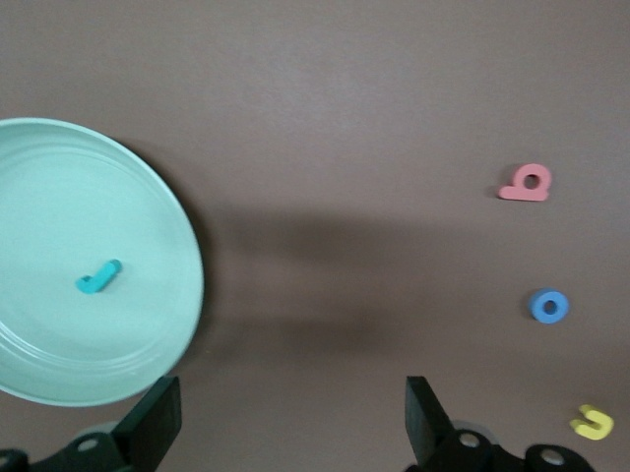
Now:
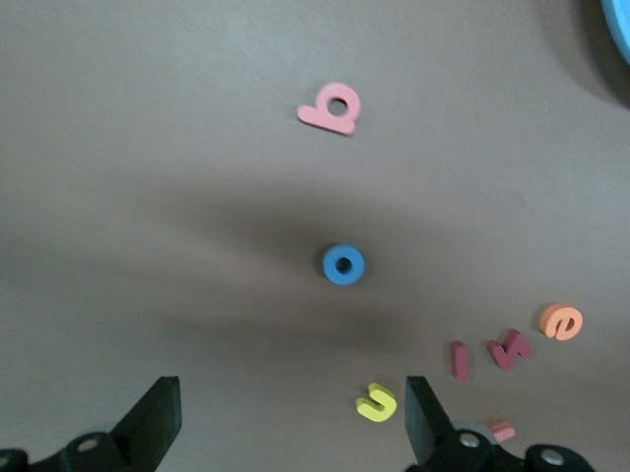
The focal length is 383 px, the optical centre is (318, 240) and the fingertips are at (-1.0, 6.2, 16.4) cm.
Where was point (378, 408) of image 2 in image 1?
[595, 427]
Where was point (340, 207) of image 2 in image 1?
[539, 259]
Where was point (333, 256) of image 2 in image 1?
[538, 300]
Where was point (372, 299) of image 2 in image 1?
[580, 334]
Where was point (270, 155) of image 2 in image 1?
[475, 229]
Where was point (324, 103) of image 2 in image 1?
[520, 181]
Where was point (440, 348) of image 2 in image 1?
out of view
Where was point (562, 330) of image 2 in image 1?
out of view
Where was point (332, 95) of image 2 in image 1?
[526, 174]
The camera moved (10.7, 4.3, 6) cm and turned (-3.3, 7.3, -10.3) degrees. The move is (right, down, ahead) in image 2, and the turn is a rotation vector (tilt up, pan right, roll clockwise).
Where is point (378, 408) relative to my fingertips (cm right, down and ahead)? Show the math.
Match in image 1: (595, 427)
Lens distortion: small
Without the rotation = (595, 427) rotated by (3.3, -7.3, 10.3) degrees = (489, 426)
Disparity in x = 489 - 378 = 111 px
Pixels from centre = 489 - 318 = 171 px
Depth = (focal length * move right - pixels from centre * move ahead) / disparity = (383 * 10.7 - 171 * 6) / 111 = (4098.1 - 1026) / 111 = 3072.1 / 111 = 27.7 cm
Right of the camera ~ 4.4 cm
Down from the camera ~ 12.3 cm
From the fingertips = (right, down, depth) - fingertips = (4.4, 12.3, 27.7) - (-1.0, 6.2, 16.4) = (5.4, 6.1, 11.3) cm
Between the fingers? no
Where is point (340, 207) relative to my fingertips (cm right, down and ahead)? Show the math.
Match in image 1: (539, 259)
Lens distortion: small
Without the rotation = (539, 259) rotated by (3.3, -7.3, 10.3) degrees = (473, 269)
Disparity in x = 473 - 340 = 133 px
Pixels from centre = 473 - 318 = 155 px
Depth = (focal length * move right - pixels from centre * move ahead) / disparity = (383 * 10.7 - 155 * 6) / 133 = (4098.1 - 930) / 133 = 3168.1 / 133 = 23.8 cm
Right of the camera = (x - centre x) * depth / focal length = (340 - 318) * 23.8 / 383 = 1.4 cm
Down from the camera = (y - centre y) * depth / focal length = (207 - 240) * 23.8 / 383 = -2.1 cm
From the fingertips = (right, down, depth) - fingertips = (1.4, -2.1, 23.8) - (-1.0, 6.2, 16.4) = (2.4, -8.3, 7.4) cm
Between the fingers? no
